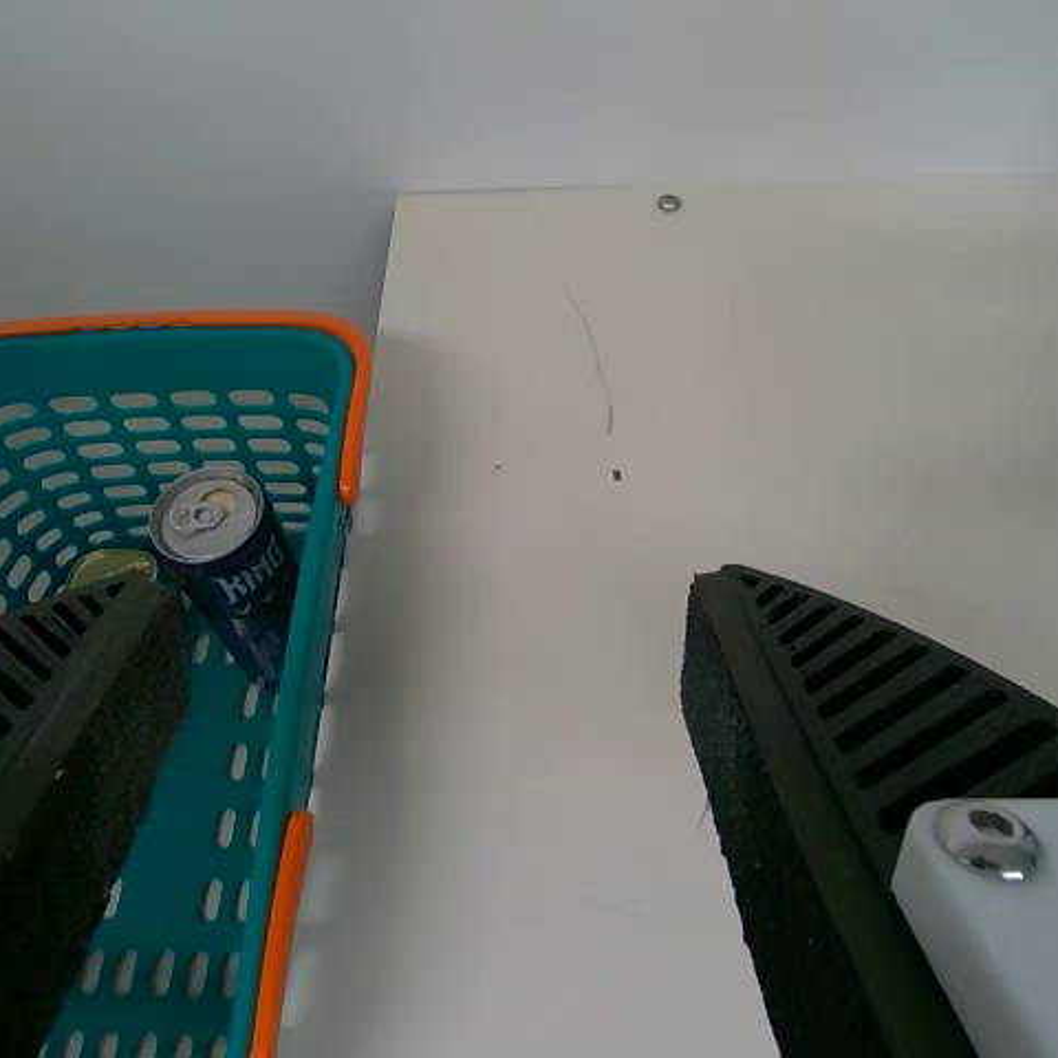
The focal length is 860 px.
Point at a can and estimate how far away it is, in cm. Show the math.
Position in the image: (214, 527)
Opposite edges: (194, 605), (282, 539)
Size in the image = sqrt((282 - 194)^2 + (605 - 539)^2) = 110 px
Physical size ≈ 5.4 cm
Depth = focal length * physical size / size in the image = 860 * 5.4 / 110 = 42.2 cm
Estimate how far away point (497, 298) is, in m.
0.490
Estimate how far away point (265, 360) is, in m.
0.444
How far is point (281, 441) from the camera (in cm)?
49.0
